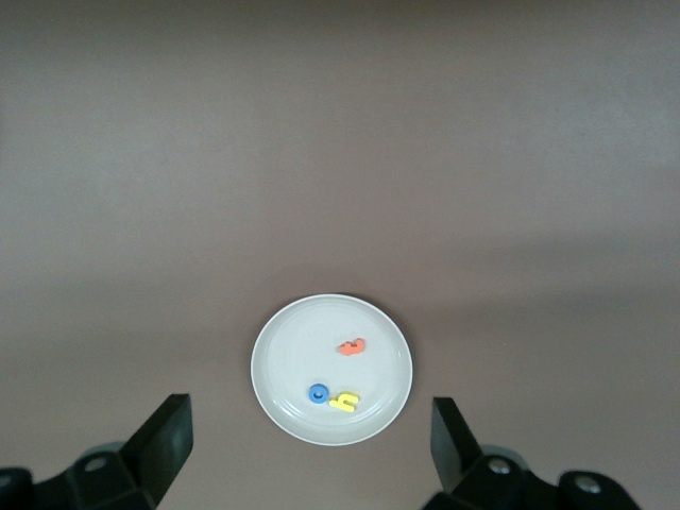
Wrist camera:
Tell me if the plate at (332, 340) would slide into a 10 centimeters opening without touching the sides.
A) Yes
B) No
B)
